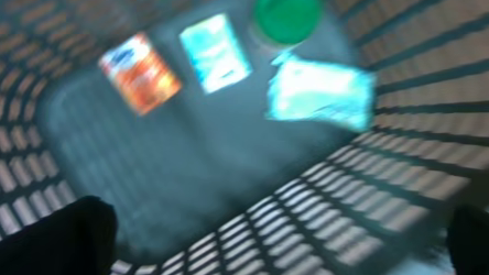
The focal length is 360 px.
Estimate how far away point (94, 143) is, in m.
0.39
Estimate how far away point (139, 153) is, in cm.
40.1
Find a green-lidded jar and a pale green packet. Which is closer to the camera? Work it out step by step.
Green-lidded jar: at (289, 3), depth ≈ 36.6 cm
Pale green packet: at (319, 90), depth ≈ 42.2 cm
Comparison: 36.6 < 42.2
Closer to the camera: green-lidded jar
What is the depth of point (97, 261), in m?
0.09
